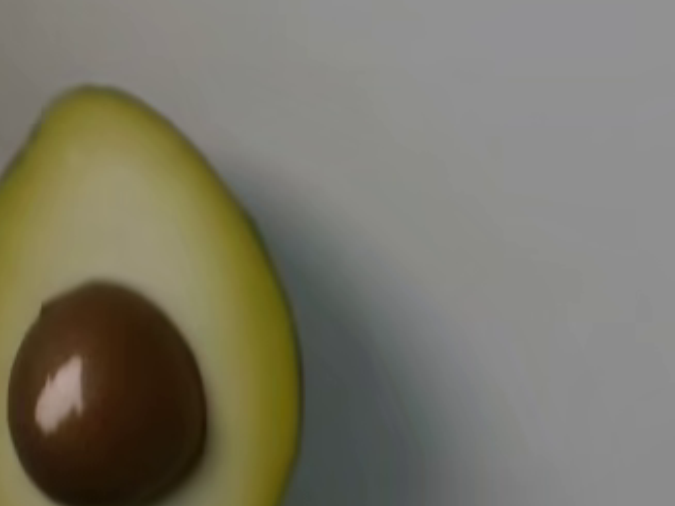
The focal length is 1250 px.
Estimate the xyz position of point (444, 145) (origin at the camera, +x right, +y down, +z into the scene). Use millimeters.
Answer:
(22, -22, 259)

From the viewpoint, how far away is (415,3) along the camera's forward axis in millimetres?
253

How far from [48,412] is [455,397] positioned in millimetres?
95

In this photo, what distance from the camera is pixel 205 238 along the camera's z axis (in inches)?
8.73

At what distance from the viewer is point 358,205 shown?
0.260m

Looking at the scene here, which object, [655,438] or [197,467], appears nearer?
[197,467]

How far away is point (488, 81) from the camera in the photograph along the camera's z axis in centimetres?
25.8

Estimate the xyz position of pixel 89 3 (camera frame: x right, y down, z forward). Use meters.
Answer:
(-0.049, -0.049, 0.246)

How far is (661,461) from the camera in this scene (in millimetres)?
278

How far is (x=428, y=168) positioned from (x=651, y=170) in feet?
0.150

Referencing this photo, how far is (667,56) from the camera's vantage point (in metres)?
0.261

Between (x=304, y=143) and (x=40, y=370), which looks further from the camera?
(x=304, y=143)

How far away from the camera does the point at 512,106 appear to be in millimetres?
259

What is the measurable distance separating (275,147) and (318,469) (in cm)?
7.1

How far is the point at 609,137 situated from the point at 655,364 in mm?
50

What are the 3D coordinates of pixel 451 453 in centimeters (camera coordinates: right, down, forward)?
(2.4, 4.3, 27.3)

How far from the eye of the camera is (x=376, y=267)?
0.263 m

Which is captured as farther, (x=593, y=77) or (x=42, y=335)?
(x=593, y=77)

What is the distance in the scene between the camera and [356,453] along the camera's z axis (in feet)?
0.888

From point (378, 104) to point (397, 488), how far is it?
83 mm

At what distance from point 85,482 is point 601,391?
0.117 meters
